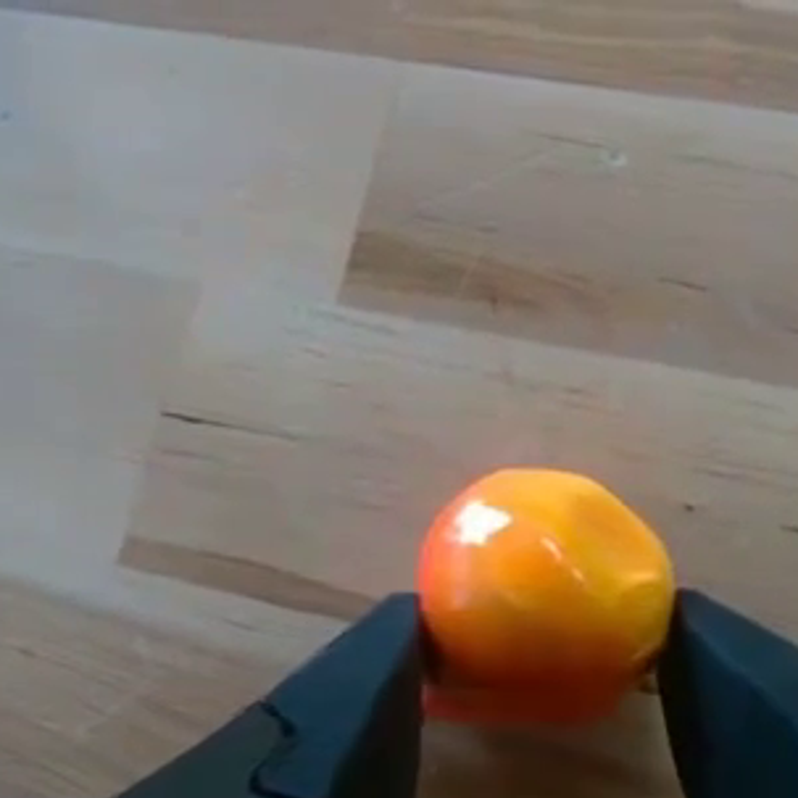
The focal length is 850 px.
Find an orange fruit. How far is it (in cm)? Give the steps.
Pixel: (546, 564)
Edges: (420, 596), (672, 596)
Size in pixels = 672 − 420 = 252 px
Physical size ≈ 2.9 cm
Depth = focal length × physical size / size in pixels = 850 × 2.9 / 252 = 9.8 cm
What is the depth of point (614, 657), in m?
0.09
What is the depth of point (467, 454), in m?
0.12
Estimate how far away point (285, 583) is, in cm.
12.4
